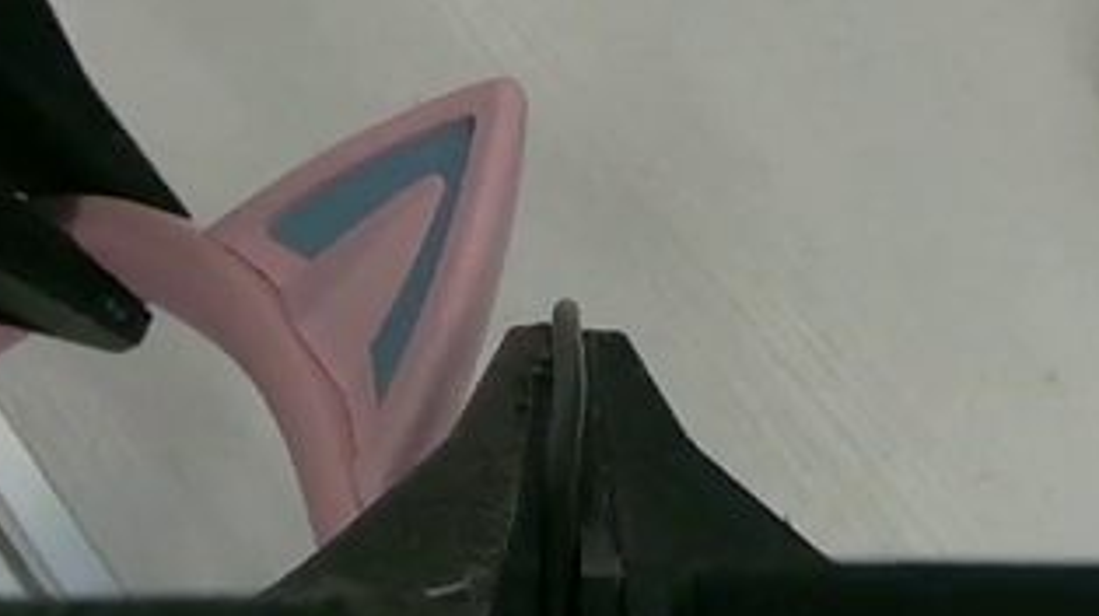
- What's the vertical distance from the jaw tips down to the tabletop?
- I'd estimate 0.287 m.
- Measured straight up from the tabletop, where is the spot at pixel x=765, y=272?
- Its height is 0.000 m.
